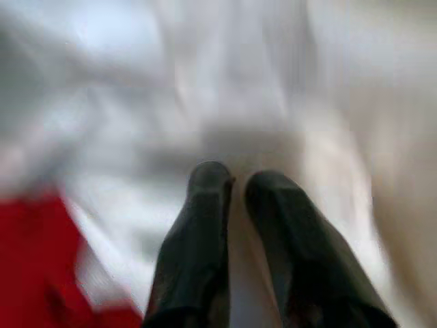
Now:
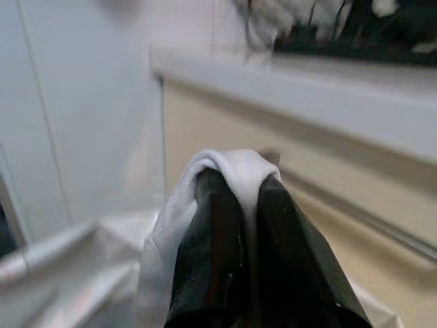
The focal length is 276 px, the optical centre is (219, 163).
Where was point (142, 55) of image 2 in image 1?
out of view
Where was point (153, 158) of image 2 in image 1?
out of view
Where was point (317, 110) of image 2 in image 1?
out of view
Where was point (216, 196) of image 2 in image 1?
on the gripper
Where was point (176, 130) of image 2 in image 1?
out of view
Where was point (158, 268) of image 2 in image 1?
moved
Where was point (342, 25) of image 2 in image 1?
out of view
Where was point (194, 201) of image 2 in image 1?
moved
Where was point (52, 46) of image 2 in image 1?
out of view
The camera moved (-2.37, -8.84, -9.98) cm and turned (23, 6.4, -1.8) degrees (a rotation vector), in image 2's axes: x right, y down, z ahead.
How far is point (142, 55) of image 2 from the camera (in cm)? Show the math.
In image 1: out of view, so can't triangulate
Estimated depth ≈ 42.6 cm
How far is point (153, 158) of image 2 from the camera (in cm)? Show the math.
In image 1: out of view, so can't triangulate
Estimated depth ≈ 46.4 cm
